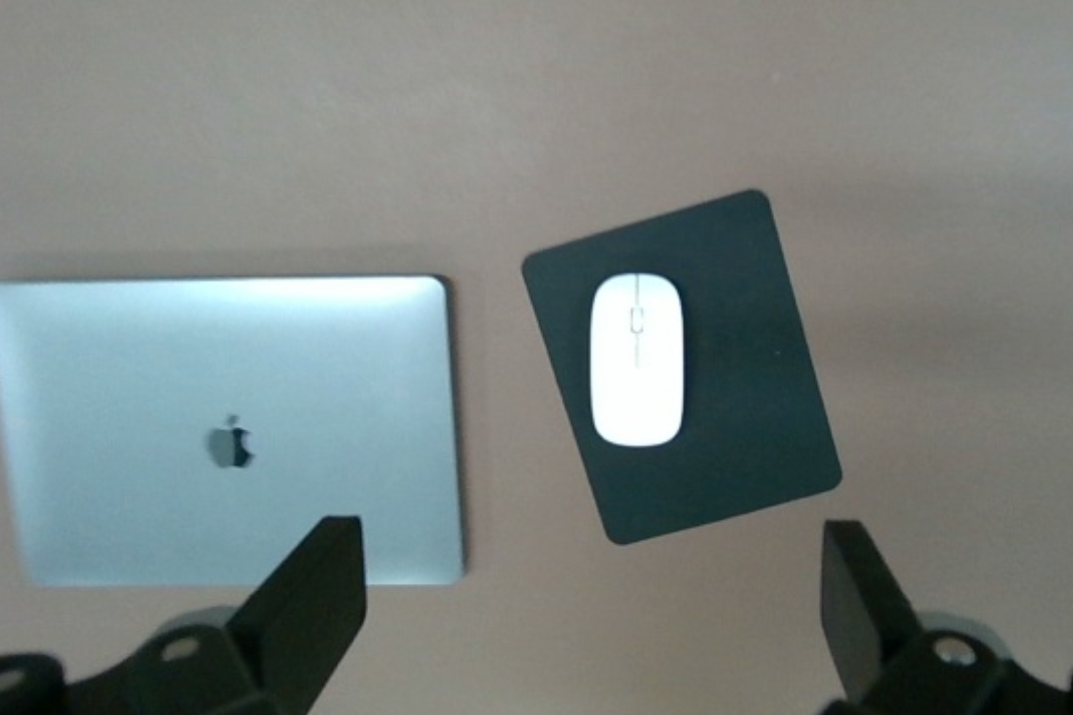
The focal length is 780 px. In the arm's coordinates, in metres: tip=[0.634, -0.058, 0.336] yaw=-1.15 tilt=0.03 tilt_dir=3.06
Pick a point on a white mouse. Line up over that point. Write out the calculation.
White mouse: at (637, 312)
Going straight down, the gripper lands at: (632, 306)
Error right in the picture ≈ 0.003 m
Error up in the picture ≈ -0.003 m
Picture right, in the arm's axes = (cos(yaw), sin(yaw)) = (cos(-1.15), sin(-1.15)) = (0.408, -0.913)
Picture up, in the arm's axes = (-sin(yaw), cos(yaw)) = (0.913, 0.408)
Move = error right × picture right + error up × picture up = 0.003 × (0.408, -0.913) + (-0.003) × (0.913, 0.408) = (-0.002, -0.004) m
Target = tip + move = (0.634, -0.058) + (-0.002, -0.004) = (0.632, -0.062) m
Distance to move = √((-0.002)² + (-0.004)²) = 0.004 m
Already lined up (within 0.02 m)? 0.004 < 0.02, so yes
